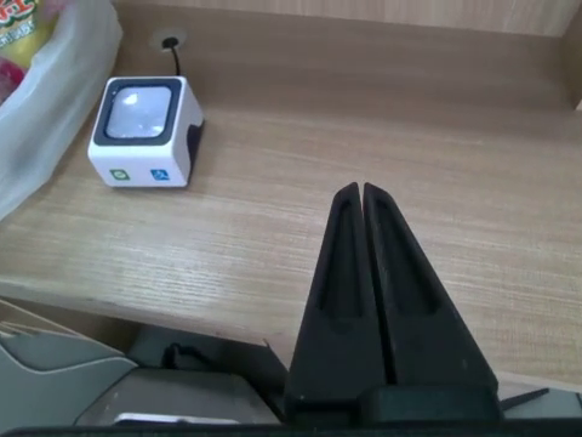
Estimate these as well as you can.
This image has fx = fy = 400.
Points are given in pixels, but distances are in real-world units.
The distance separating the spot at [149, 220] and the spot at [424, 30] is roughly 0.458 meters.
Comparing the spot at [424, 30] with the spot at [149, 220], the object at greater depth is the spot at [424, 30].
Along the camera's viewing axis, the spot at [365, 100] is 0.501 meters out.
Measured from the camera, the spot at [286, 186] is 0.445 meters away.
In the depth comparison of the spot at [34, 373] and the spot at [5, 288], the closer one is the spot at [5, 288].
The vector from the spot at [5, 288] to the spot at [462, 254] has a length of 0.472 meters.
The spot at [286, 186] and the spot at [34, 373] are 0.998 meters apart.
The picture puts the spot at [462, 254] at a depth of 0.393 meters.
